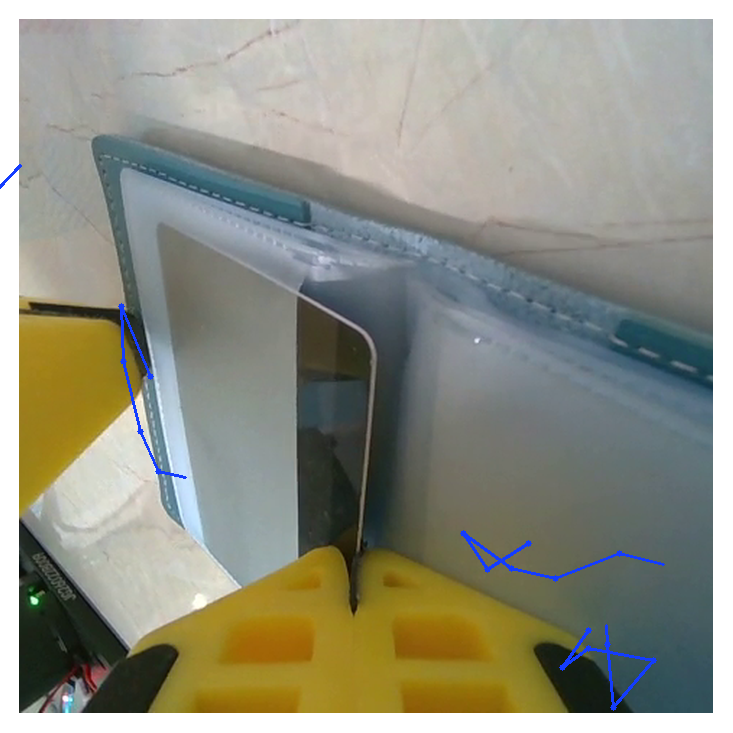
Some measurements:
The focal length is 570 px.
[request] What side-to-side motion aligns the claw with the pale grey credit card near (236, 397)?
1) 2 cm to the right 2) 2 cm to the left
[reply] 2
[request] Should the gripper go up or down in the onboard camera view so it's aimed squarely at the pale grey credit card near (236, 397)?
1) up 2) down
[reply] 1
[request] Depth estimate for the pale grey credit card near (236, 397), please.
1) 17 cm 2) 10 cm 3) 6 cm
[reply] 2
